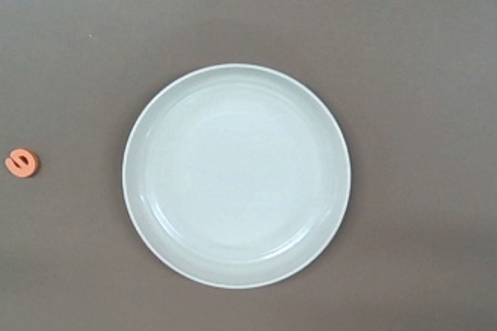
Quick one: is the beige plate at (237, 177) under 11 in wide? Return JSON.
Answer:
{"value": true}
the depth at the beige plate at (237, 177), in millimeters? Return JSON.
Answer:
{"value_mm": 527}
